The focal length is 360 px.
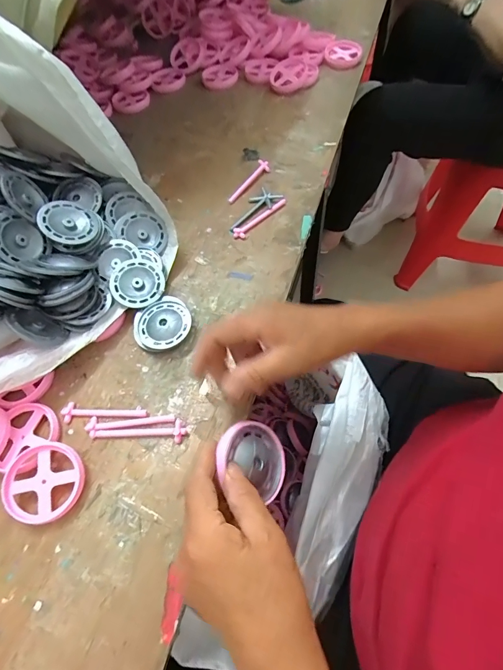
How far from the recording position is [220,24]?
67.1cm

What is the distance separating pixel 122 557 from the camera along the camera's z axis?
0.929 ft

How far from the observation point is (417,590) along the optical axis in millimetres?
251

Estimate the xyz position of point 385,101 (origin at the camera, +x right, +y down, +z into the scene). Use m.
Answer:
(0.308, -0.536, 0.816)

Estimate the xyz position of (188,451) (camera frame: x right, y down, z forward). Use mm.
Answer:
(-57, 105, 321)

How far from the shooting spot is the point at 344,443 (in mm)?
390

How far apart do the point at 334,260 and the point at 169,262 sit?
102.3 cm

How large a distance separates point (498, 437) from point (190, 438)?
0.242m

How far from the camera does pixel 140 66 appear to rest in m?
0.639

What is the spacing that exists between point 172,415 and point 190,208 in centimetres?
28.8

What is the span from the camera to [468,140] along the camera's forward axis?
32.08 inches

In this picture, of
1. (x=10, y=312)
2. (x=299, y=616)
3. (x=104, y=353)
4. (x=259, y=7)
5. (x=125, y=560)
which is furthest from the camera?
(x=259, y=7)

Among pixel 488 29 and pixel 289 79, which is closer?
pixel 289 79

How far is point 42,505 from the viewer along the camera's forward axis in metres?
0.300

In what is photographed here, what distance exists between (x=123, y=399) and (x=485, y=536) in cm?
31.0

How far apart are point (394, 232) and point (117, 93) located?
1045mm

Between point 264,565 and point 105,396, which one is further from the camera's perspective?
point 105,396

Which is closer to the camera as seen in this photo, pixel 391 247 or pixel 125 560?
pixel 125 560

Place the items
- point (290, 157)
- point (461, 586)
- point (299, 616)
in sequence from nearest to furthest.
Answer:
point (299, 616), point (461, 586), point (290, 157)

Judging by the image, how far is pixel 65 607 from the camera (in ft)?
0.883

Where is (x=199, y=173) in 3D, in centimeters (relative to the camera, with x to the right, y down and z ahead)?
(-7.6, -23.7, 52.1)

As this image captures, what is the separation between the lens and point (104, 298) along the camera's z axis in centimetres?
38.2

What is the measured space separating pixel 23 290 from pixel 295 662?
13.93 inches
